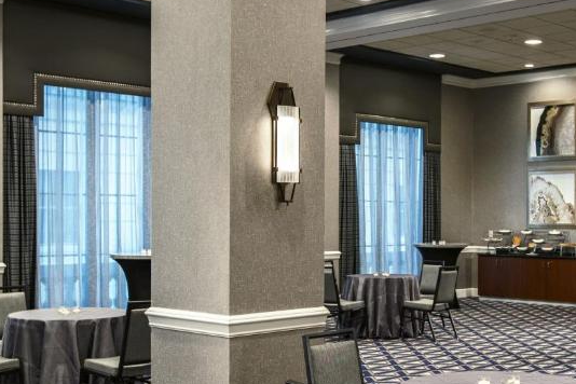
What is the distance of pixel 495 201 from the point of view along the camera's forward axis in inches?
622

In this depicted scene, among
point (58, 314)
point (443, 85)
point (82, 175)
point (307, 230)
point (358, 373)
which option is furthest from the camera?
point (443, 85)

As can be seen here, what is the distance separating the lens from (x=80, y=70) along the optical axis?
10612mm

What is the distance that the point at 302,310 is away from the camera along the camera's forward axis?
5081 mm

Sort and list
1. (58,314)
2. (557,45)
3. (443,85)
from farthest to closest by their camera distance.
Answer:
(443,85)
(557,45)
(58,314)

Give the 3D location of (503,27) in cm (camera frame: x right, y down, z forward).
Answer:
(283, -217, 1155)

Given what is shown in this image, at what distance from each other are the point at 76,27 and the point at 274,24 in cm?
620

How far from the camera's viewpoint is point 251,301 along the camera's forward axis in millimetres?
4836

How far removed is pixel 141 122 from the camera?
1119 cm

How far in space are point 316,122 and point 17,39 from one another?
19.8 ft

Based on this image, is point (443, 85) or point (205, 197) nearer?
point (205, 197)

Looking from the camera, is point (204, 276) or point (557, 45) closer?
point (204, 276)

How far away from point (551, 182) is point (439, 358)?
7.14 metres

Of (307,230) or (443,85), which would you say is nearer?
(307,230)

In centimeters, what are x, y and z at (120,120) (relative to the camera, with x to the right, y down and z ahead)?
(-203, -87, 1100)

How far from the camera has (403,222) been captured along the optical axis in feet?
48.4

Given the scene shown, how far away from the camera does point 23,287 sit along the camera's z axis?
32.3ft

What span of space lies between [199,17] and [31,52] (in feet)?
19.1

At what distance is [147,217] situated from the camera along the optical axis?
11.1 metres

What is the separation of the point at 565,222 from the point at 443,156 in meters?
2.41

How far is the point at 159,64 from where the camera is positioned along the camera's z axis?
5276 mm

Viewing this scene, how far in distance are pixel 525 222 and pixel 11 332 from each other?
10.8 meters

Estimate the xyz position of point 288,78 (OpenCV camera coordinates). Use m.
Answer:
(0.01, -0.64, 5.06)
